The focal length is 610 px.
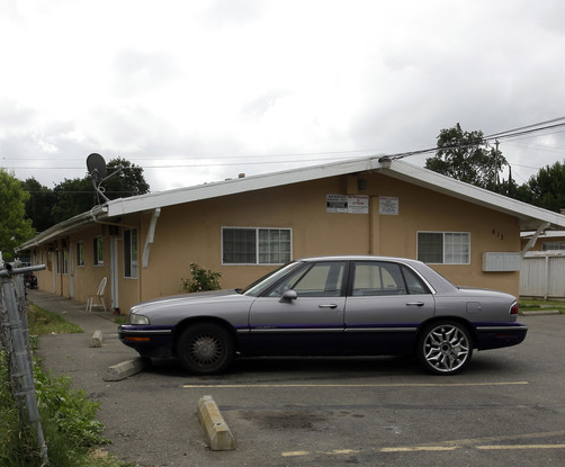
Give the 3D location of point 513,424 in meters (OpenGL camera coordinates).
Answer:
(2.10, -1.74, -5.48)

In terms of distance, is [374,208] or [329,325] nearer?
[329,325]

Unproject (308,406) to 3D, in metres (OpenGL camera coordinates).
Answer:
(0.27, -1.76, -6.14)

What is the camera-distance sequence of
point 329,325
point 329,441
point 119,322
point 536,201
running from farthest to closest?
1. point 536,201
2. point 119,322
3. point 329,325
4. point 329,441

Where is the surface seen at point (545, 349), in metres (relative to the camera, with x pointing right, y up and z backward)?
(4.35, -1.92, -10.00)

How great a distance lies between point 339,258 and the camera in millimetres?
7949

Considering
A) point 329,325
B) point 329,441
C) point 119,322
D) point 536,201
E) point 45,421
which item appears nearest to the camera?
point 45,421

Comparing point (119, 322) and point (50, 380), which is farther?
point (119, 322)

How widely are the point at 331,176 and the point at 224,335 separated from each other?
7.87 meters

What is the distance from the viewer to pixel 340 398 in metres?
6.47

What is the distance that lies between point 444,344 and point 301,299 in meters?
1.91

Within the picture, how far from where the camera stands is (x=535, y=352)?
9.65m

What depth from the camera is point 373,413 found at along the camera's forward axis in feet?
19.3

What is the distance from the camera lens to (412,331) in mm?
7572

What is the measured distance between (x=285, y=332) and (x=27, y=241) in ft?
76.7

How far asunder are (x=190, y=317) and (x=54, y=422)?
125 inches

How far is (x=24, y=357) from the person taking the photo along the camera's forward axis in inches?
143

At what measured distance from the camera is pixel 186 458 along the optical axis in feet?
15.0

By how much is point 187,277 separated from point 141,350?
20.9ft

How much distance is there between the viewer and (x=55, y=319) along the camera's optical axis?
14585 mm

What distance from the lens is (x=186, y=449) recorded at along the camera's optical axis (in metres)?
4.77

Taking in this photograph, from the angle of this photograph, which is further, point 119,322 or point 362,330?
point 119,322

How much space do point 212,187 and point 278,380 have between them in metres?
6.40
